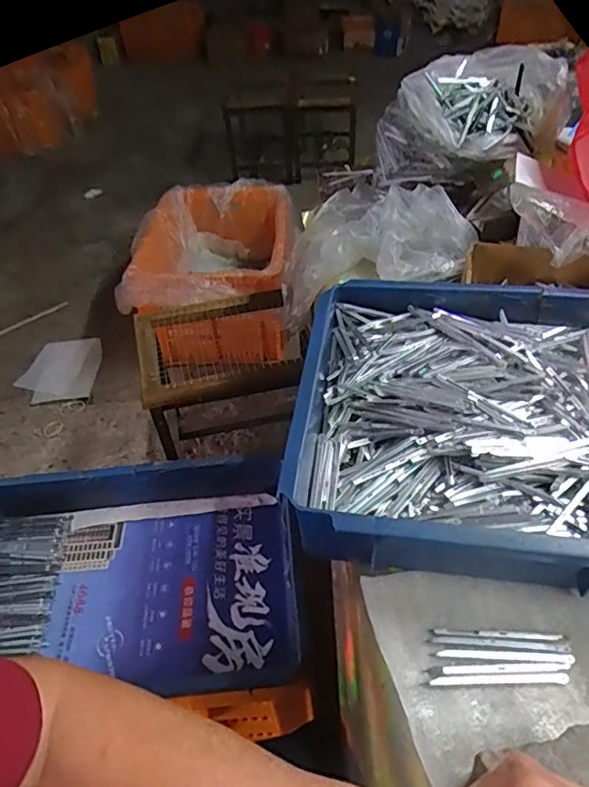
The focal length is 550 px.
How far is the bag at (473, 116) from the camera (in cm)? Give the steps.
Edges: (375, 134), (572, 100)
Physical size: about 26.7 cm
Size in pixels = sqrt((572 - 375)^2 + (134 - 100)^2) = 200 px
Distance from the camera = focal length * physical size / size in pixels = 550 * 26.7 / 200 = 73.4 cm
